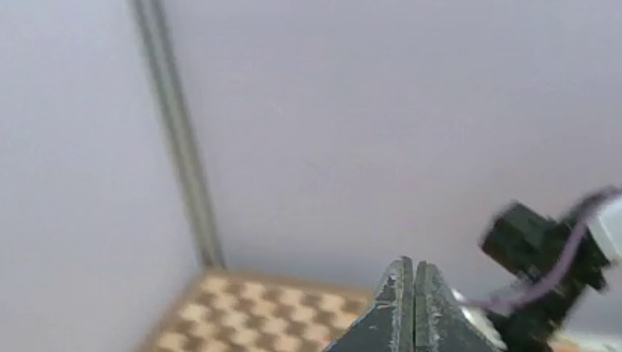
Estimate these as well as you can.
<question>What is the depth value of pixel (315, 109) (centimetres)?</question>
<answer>87.2 cm</answer>
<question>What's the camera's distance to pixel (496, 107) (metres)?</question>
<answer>0.780 m</answer>
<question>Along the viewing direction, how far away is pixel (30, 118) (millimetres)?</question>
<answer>727 mm</answer>
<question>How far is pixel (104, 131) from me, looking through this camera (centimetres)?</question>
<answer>83.7 cm</answer>
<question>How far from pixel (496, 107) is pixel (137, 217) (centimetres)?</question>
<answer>49.0 cm</answer>
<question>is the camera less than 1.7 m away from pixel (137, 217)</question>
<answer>Yes</answer>
